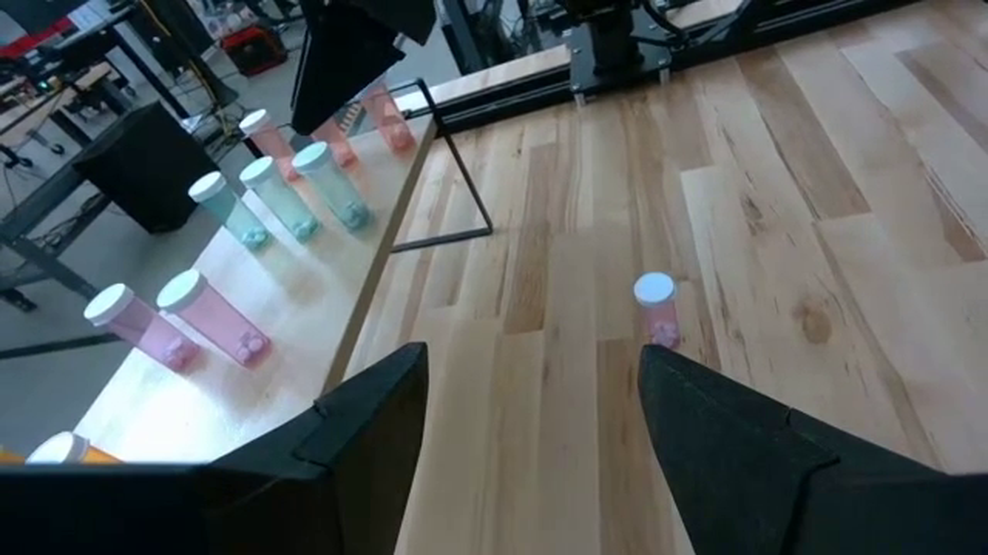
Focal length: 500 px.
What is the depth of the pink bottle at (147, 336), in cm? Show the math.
Real span ≈ 6.7 cm
Opposite edges: (98, 295), (184, 367)
Apparent span = sqrt((184 - 98)^2 + (367 - 295)^2) = 112 px
Distance = focal length * real span / apparent span = 500 * 6.7 / 112 = 29.9 cm
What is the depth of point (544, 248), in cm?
50.3
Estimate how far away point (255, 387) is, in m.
0.29
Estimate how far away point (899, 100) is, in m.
0.46
